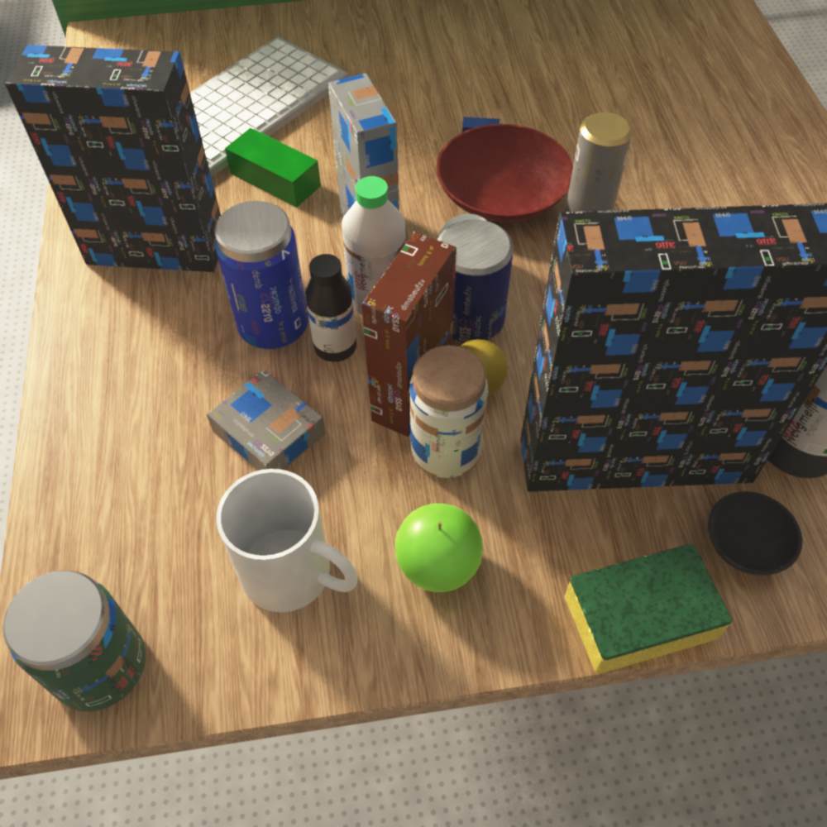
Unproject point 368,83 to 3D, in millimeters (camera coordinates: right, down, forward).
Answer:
(-45, -329, 878)

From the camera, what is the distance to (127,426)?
0.858m

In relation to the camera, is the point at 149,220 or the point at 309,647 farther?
the point at 149,220

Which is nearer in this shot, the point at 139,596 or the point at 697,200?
the point at 139,596

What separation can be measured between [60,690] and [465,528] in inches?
13.06

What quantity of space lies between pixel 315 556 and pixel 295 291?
0.283 metres

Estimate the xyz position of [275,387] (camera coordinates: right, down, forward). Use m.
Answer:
(-0.132, -0.025, 0.846)

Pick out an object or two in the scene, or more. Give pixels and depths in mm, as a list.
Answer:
- mug [274, 528]: 783 mm
- jar [262, 274]: 814 mm

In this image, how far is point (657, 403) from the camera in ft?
2.302

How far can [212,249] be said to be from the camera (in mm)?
957

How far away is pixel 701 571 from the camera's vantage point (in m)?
0.725

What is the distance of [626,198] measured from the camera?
103.5cm

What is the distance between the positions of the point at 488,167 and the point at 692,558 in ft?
1.798

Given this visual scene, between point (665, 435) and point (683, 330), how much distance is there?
0.140 m

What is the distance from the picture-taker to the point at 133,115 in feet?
2.642

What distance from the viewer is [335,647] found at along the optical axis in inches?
28.83

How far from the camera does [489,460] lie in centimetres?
83.4

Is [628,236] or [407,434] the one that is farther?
[407,434]
